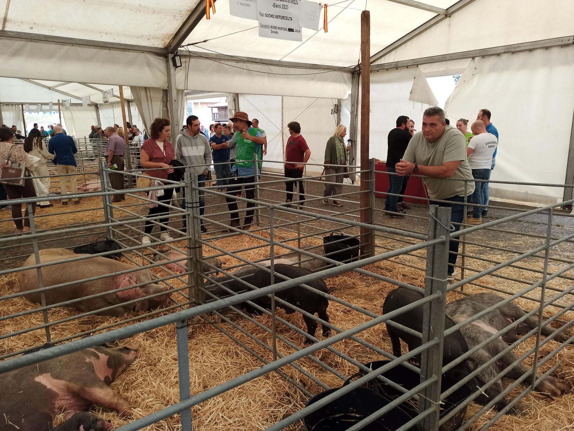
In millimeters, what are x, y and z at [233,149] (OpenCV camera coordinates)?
(-1358, -1688, 10320)

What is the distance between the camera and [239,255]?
593 centimetres

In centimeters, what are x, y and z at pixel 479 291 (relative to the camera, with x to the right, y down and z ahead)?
(210, 83, 442)

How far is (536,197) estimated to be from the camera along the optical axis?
8727 millimetres

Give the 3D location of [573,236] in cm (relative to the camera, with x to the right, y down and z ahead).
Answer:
(198, 14, 280)

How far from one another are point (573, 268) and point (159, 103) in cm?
775

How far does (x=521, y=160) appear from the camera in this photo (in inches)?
344

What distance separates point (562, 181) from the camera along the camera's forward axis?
812cm

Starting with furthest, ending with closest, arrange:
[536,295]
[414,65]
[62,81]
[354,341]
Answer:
[414,65] → [62,81] → [536,295] → [354,341]

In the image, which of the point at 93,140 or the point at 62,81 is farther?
the point at 93,140

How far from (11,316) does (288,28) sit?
5189 millimetres

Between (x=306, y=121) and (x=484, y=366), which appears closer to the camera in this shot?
(x=484, y=366)

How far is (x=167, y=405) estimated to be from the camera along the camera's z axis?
2.65 meters

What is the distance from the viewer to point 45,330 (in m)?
3.39

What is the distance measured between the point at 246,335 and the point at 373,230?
2374mm

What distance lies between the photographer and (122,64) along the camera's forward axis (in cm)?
756

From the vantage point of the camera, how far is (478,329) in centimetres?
291

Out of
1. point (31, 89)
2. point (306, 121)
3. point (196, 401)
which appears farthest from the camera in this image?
point (31, 89)

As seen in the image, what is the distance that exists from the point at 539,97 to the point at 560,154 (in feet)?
4.13

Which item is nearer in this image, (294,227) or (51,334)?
(51,334)

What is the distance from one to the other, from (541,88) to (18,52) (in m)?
9.72

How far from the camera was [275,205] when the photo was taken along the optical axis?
273 cm

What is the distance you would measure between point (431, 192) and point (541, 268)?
6.44 feet
